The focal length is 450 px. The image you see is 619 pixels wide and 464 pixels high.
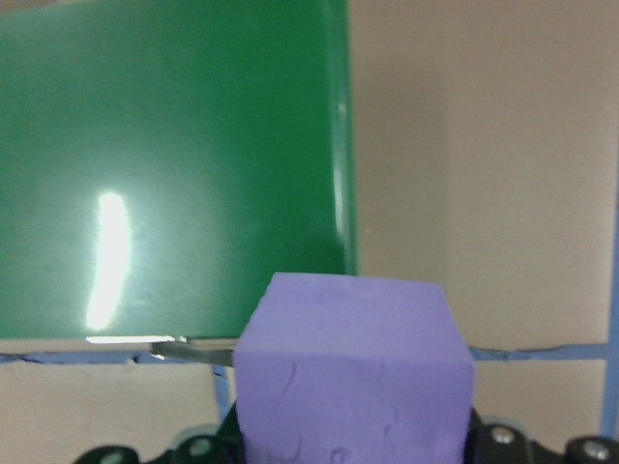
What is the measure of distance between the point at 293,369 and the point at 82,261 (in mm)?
142

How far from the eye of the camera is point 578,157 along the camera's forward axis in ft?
0.778

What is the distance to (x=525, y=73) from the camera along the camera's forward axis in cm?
23.1

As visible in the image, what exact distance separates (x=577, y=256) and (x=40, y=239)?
0.278 metres

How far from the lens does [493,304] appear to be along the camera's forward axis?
0.859ft

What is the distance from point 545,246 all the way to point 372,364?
184 millimetres

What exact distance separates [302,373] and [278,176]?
0.098m

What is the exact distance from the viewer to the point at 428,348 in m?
0.112

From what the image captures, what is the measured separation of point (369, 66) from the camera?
9.41 inches

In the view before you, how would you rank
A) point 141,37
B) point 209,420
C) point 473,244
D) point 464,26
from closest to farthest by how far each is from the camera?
point 141,37, point 464,26, point 473,244, point 209,420

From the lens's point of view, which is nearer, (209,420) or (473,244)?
(473,244)

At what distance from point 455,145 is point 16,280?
232 millimetres

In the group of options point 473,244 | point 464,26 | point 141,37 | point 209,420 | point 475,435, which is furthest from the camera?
point 209,420

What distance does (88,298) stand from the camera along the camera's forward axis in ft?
0.694

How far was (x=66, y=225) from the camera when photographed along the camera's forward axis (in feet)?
0.672

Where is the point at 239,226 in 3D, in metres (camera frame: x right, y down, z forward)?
(-0.032, -0.002, 0.196)

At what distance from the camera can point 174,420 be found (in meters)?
0.309

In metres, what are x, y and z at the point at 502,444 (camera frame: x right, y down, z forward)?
(0.045, 0.051, 0.107)

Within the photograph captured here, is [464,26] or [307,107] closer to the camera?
[307,107]

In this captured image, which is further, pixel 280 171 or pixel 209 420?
pixel 209 420

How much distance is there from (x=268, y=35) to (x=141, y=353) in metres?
0.224

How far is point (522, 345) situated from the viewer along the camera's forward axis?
266mm

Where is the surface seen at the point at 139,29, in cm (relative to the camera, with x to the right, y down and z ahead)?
(-7.1, -8.2, 18.2)
